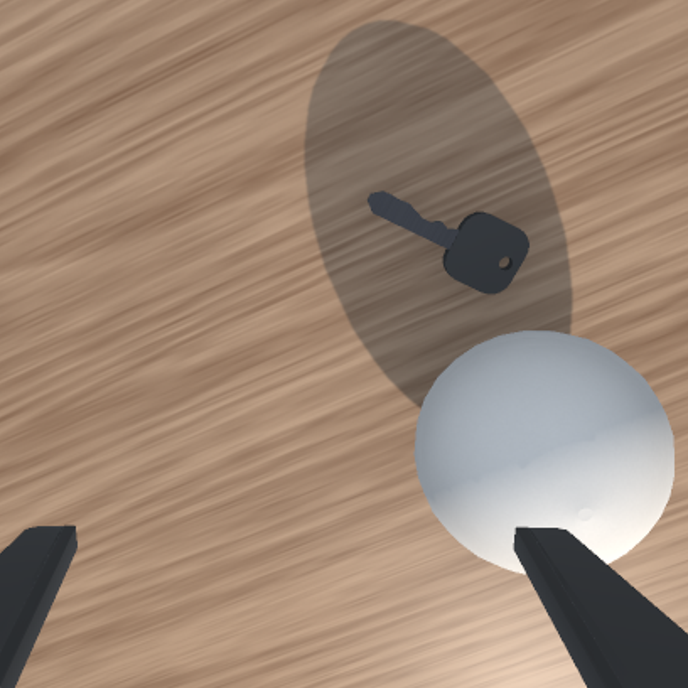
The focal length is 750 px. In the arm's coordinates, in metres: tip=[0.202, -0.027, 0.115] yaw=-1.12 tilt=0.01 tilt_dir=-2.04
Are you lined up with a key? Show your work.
Key: at (464, 243)
Where the gripper would land: (282, 318)
Gap right in the image ≈ 0.053 m
Gap up in the image ≈ 0.023 m
Image right, in the arm's axes = (cos(yaw), sin(yaw)) = (cos(-1.12), sin(-1.12)) = (0.436, -0.900)
Image up, in the arm's axes = (-sin(yaw), cos(yaw)) = (0.900, 0.436)
Move = gap right · image right + gap up · image up = 0.053 · (0.436, -0.900) + 0.023 · (0.900, 0.436) = (0.044, -0.038) m
New position = tip + move = (0.202, -0.027) + (0.044, -0.038) = (0.246, -0.065) m
Length of the move = √(0.044² + (-0.038)²) = 0.058 m
Lined up (within 0.02 m)? 0.058 ≥ 0.02, so no
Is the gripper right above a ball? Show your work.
Ball: at (543, 446)
Where the gripper would land: (282, 318)
Gap right in the image ≈ 0.060 m
Gap up in the image ≈ -0.014 m
Image right, in the arm's axes = (cos(yaw), sin(yaw)) = (cos(-1.12), sin(-1.12)) = (0.436, -0.900)
Image up, in the arm's axes = (-sin(yaw), cos(yaw)) = (0.900, 0.436)
Move = gap right · image right + gap up · image up = 0.060 · (0.436, -0.900) + (-0.014) · (0.900, 0.436) = (0.014, -0.060) m
New position = tip + move = (0.202, -0.027) + (0.014, -0.060) = (0.216, -0.087) m
Length of the move = √(0.014² + (-0.060)²) = 0.062 m
Lined up (within 0.02 m)? 0.062 ≥ 0.02, so no
